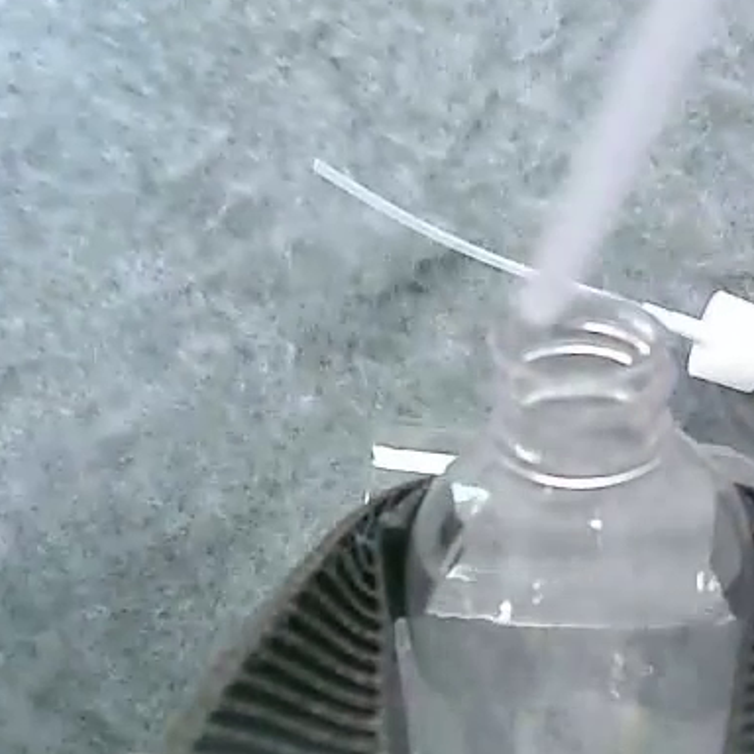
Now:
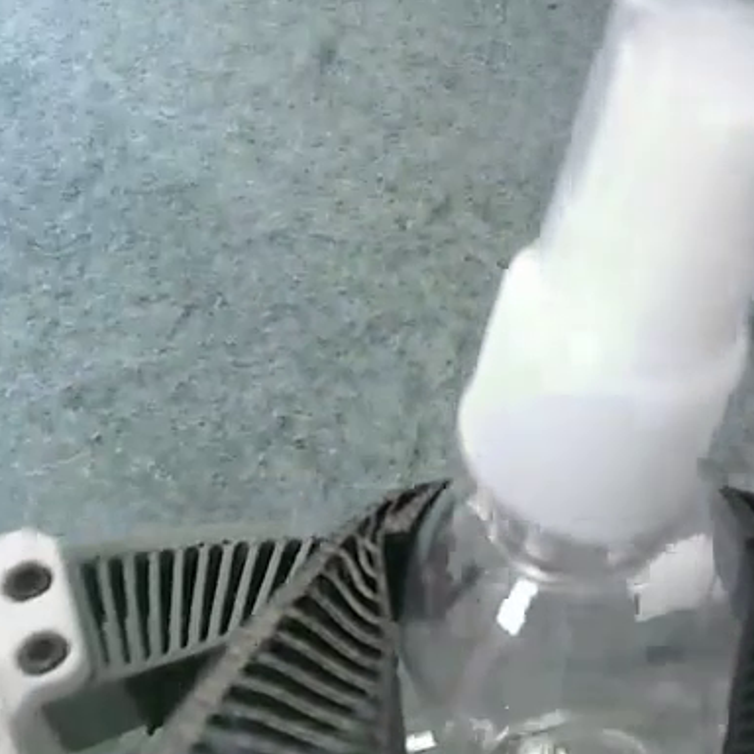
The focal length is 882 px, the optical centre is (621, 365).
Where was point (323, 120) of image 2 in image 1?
out of view
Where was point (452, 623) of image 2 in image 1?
moved
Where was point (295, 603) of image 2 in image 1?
on the gripper
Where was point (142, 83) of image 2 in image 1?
out of view
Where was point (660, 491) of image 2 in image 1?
moved
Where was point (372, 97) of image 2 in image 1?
out of view
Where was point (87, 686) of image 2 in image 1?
moved
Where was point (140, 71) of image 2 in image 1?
out of view
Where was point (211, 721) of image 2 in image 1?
on the gripper
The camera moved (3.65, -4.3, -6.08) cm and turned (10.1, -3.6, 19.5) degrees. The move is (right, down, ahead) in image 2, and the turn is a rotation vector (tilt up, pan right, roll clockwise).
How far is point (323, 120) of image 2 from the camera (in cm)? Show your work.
In image 1: out of view, so can't triangulate
Estimated depth ≈ 42.4 cm
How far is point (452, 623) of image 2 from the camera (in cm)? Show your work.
In image 1: it moved, so can't triangulate
Estimated depth ≈ 10.3 cm
